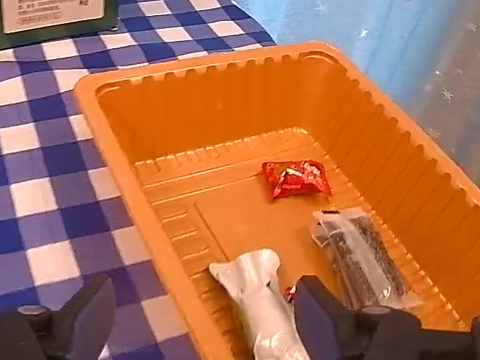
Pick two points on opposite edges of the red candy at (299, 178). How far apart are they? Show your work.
Physical size ≈ 4.6 cm
Edge pixels: (264, 181), (327, 177)
Size in pixels = sqrt((327 - 264)^2 + (181 - 177)^2) = 63 px
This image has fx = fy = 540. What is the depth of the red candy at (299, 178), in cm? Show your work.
Depth = focal length * physical size / size in pixels = 540 * 4.6 / 63 = 39.4 cm
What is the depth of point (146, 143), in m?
0.374
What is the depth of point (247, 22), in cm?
54.8
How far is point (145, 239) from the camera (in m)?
0.258
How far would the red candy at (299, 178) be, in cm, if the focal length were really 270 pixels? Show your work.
Depth = focal length * physical size / size in pixels = 270 * 4.6 / 63 = 19.7 cm
